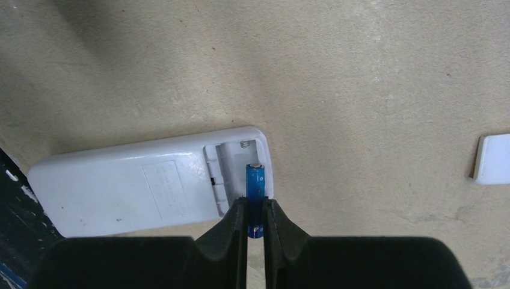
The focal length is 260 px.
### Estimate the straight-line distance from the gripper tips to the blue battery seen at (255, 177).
0.5 in

